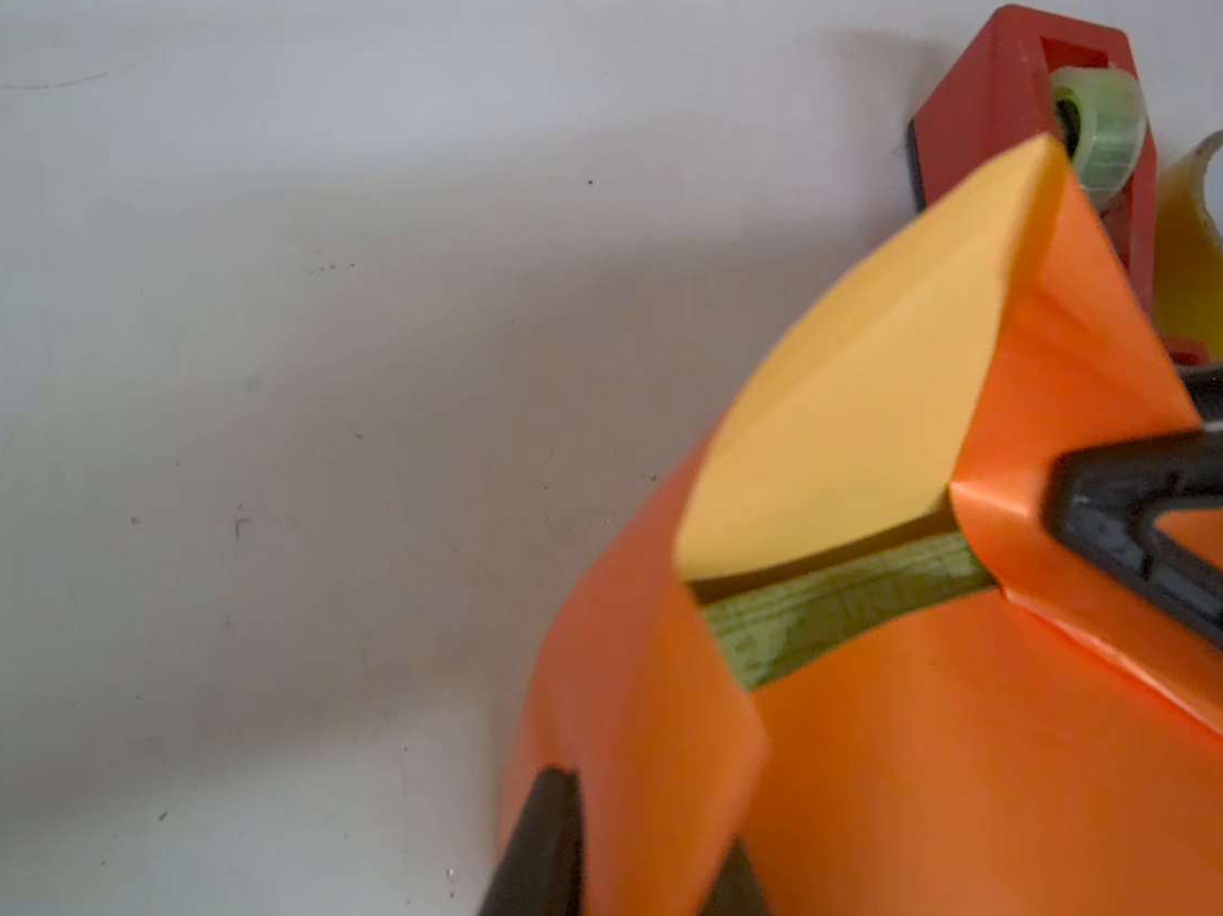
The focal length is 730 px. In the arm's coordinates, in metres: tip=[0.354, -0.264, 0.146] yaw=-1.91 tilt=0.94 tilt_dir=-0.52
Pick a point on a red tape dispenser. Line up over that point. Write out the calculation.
Red tape dispenser: at (1006, 99)
Where the gripper would land: (626, 826)
Error right in the image ~ 0.162 m
Error up in the image ~ 0.219 m
Image right, in the arm's axes = (cos(yaw), sin(yaw)) = (cos(-1.91), sin(-1.91)) = (-0.333, -0.943)
Image up, in the arm's axes = (-sin(yaw), cos(yaw)) = (0.943, -0.333)
Move = error right * image right + error up * image up = 0.162 * (-0.333, -0.943) + 0.219 * (0.943, -0.333) = (0.153, -0.226) m
New position = tip + move = (0.354, -0.264) + (0.153, -0.226) = (0.507, -0.490) m
Length of the move = sqrt(0.153**2 + (-0.226)**2) = 0.273 m
Lined up to begin with (within 0.02 m)? 0.273 >= 0.02, so no
